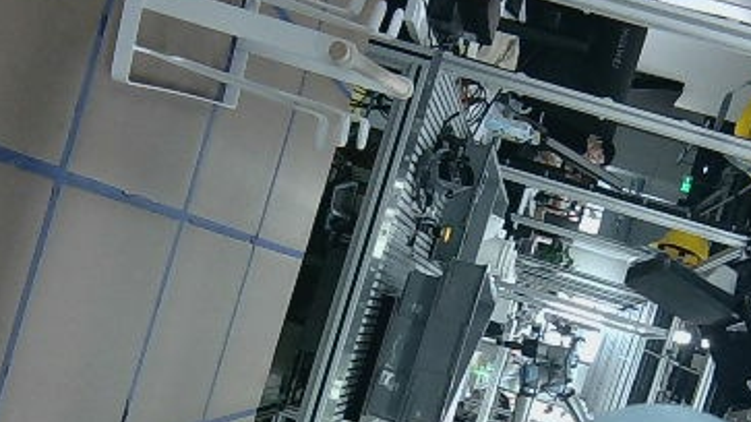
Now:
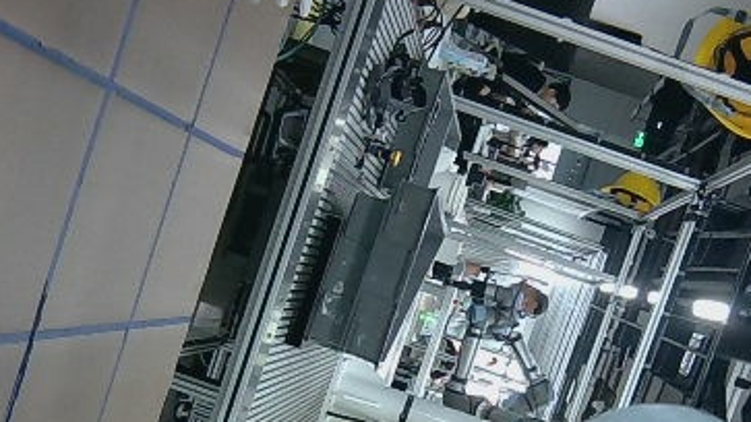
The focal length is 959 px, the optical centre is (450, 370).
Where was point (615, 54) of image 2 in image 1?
[657, 130]
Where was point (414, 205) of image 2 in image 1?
[465, 280]
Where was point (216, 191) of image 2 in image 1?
[278, 292]
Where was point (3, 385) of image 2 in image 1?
out of view
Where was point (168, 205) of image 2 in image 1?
[235, 311]
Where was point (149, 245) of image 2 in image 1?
[219, 350]
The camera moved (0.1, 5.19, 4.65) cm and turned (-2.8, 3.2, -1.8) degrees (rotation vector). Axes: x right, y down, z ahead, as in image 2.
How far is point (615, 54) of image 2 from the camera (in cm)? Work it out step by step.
Same point in image 1: (657, 130)
Lens distortion: small
Without the rotation = (657, 130) rotated by (2.8, -3.2, 1.8) degrees = (612, 88)
Parallax in y = 88 - 54 = 34 px
Pixels from centre = 88 - 370 = -282 px
Depth = (focal length · move down - pixels from centre · move ahead) / parallax = (959 · 5.19 - (-282) · 4.65) / 34 = (4977.21 - (-1311.3)) / 34 = 6288.51 / 34 = 185.0 cm
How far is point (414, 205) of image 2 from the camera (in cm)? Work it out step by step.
Same point in image 1: (465, 280)
Lens distortion: small
Without the rotation = (465, 280) rotated by (2.8, -3.2, 1.8) degrees = (415, 232)
Parallax in y = 232 - 205 = 27 px
Pixels from centre = 232 - 370 = -138 px
Depth = (focal length · move down - pixels from centre · move ahead) / parallax = (959 · 5.19 - (-138) · 4.65) / 27 = (4977.21 - (-641.7)) / 27 = 5618.91 / 27 = 208.1 cm
